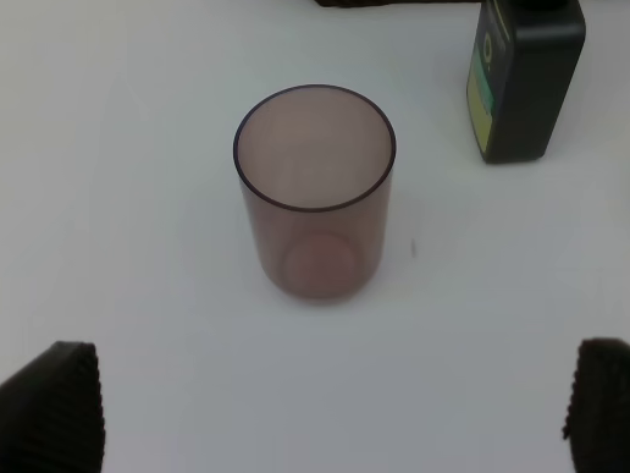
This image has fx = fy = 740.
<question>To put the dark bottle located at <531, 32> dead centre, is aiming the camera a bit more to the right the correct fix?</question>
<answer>Yes</answer>
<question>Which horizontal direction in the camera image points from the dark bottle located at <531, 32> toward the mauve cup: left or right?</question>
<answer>Left</answer>
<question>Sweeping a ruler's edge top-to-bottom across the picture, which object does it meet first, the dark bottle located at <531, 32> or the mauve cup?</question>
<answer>The dark bottle</answer>
